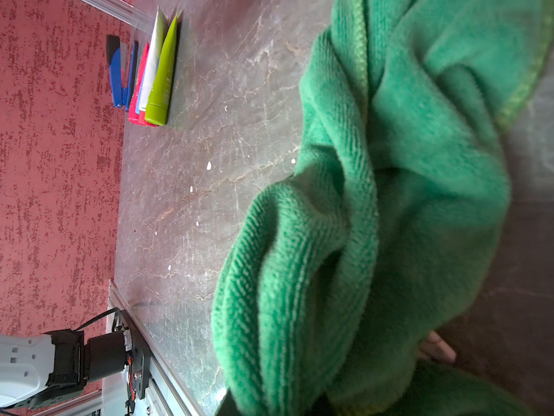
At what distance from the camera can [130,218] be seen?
1.707ft

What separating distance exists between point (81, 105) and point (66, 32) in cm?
17.4

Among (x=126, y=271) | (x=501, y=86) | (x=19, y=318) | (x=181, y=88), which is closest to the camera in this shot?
(x=501, y=86)

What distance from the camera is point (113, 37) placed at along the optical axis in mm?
537

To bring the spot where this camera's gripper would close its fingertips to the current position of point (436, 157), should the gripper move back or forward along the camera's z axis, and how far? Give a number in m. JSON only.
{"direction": "back", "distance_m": 0.018}

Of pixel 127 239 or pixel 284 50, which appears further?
pixel 127 239

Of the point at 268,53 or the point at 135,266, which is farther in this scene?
the point at 135,266

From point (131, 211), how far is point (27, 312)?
0.393 m

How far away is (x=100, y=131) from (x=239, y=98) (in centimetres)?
65.8

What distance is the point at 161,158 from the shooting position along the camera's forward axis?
0.379 meters

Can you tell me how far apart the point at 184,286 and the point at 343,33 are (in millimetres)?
284

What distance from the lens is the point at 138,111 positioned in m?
0.404

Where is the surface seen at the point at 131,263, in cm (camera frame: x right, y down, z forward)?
(-30.6, 10.9, 49.1)

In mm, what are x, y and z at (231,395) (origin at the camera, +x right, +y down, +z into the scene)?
(-13, 49, 65)

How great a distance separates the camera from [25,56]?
0.566 meters

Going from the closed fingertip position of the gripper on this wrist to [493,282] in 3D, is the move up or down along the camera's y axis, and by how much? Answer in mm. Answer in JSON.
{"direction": "up", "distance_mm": 24}

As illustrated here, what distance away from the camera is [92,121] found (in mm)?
652

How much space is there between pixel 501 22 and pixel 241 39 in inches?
7.95

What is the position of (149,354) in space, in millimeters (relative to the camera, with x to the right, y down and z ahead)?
(-206, 219, 377)

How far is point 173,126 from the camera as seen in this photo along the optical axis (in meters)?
0.345

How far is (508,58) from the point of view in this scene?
0.073 metres

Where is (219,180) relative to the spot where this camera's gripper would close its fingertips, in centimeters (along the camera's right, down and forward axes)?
(-6.0, -7.5, 14.1)

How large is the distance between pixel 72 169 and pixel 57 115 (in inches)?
5.23

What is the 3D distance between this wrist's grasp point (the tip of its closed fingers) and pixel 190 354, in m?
0.223

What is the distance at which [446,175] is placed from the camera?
7.7cm

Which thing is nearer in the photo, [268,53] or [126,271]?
[268,53]

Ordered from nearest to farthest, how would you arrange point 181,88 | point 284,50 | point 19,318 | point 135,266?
1. point 284,50
2. point 181,88
3. point 135,266
4. point 19,318
